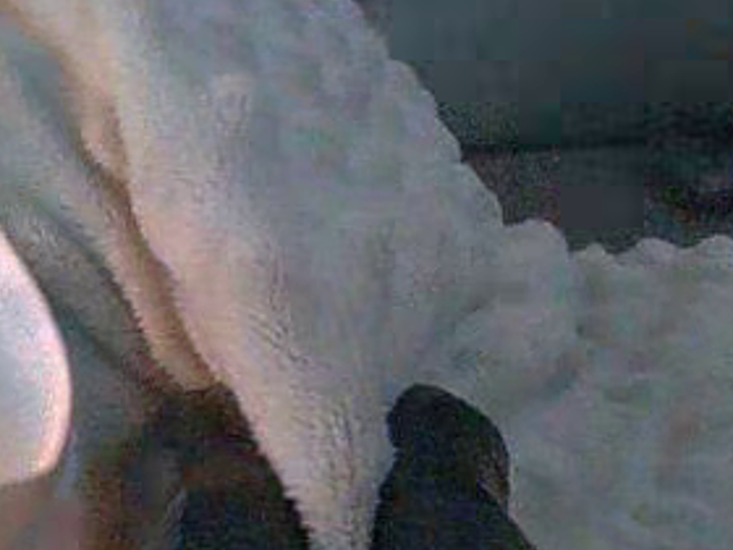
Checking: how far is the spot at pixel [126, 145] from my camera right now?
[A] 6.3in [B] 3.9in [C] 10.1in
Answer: B
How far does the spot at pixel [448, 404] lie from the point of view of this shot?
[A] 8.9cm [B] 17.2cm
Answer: A
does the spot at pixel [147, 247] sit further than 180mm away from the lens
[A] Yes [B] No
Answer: B
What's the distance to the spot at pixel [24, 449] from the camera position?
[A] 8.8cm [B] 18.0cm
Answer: A
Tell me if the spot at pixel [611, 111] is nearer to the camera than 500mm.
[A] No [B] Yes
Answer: A
